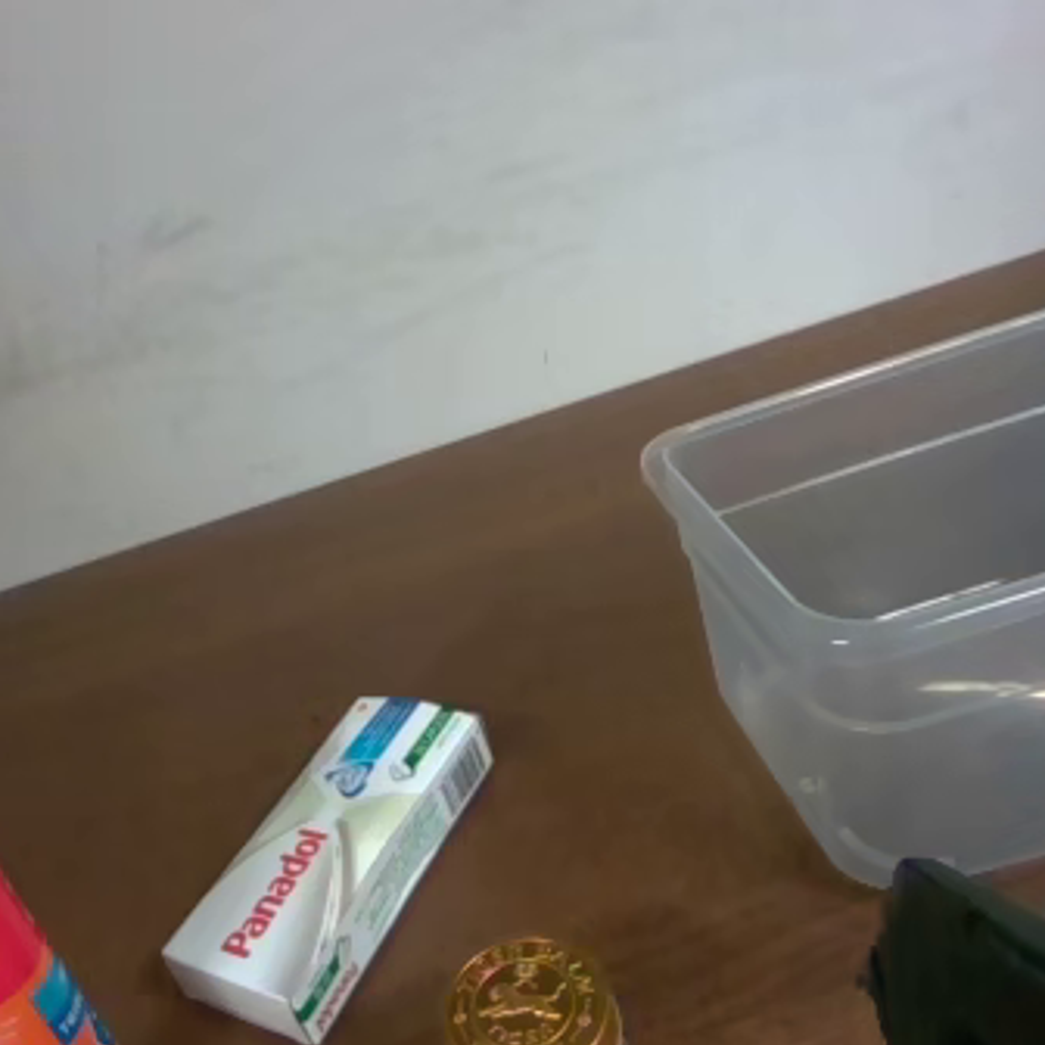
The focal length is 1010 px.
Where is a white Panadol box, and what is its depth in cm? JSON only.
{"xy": [275, 947], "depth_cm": 28.7}
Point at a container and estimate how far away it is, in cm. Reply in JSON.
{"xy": [1034, 533], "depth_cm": 35.6}
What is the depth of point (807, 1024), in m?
0.252
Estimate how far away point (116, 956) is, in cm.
33.8
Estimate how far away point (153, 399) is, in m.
0.588
